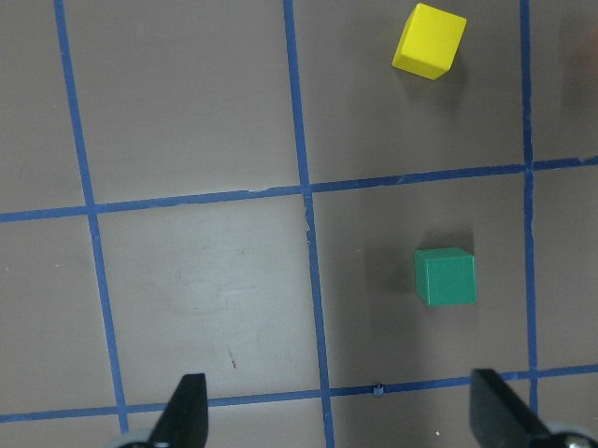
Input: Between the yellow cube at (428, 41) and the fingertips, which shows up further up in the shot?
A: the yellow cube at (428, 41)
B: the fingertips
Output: A: the yellow cube at (428, 41)
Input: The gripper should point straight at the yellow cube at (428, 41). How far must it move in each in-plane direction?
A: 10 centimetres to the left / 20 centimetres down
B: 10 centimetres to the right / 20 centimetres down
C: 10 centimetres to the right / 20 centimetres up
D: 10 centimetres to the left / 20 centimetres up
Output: C: 10 centimetres to the right / 20 centimetres up
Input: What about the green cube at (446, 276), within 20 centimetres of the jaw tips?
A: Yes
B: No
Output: B: No
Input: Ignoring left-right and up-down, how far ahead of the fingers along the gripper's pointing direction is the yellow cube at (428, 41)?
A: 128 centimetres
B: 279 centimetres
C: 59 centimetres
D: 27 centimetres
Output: D: 27 centimetres
